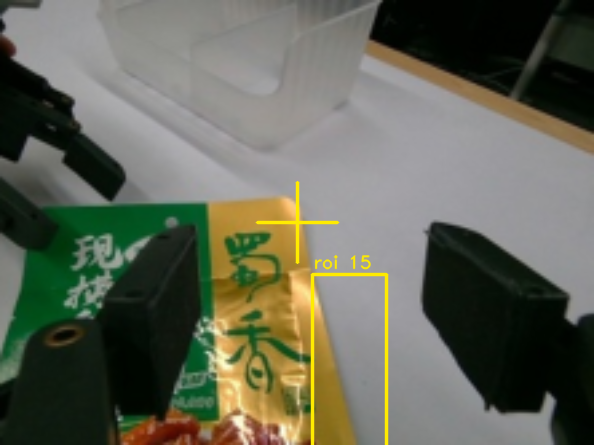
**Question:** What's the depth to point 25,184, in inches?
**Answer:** 11.0

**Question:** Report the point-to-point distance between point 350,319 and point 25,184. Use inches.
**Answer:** 9.6

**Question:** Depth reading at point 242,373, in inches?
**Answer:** 7.6

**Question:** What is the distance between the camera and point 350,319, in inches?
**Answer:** 9.0

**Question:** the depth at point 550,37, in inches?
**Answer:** 55.8

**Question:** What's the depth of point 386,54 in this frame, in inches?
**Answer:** 19.4

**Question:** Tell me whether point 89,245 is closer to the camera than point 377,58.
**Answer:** yes

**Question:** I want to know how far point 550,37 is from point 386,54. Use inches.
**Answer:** 50.1

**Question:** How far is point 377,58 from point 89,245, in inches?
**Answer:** 15.3

